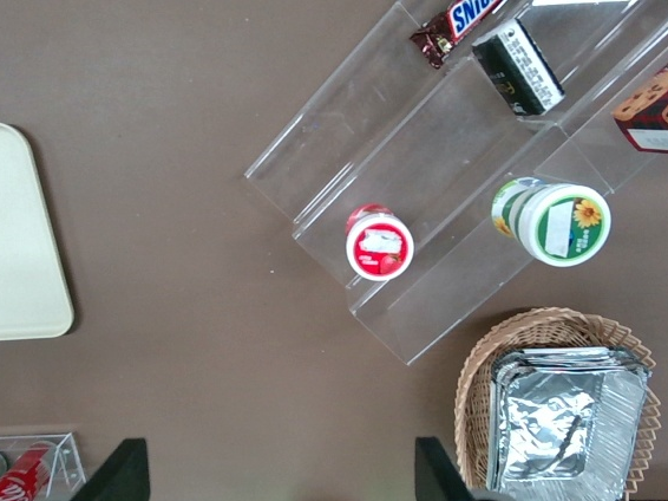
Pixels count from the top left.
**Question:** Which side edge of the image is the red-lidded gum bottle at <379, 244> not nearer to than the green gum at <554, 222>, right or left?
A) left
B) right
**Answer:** B) right

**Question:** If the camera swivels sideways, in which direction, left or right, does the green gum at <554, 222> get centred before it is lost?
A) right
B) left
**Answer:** A) right

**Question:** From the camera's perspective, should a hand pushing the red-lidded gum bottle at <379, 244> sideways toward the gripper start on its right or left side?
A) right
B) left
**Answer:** A) right

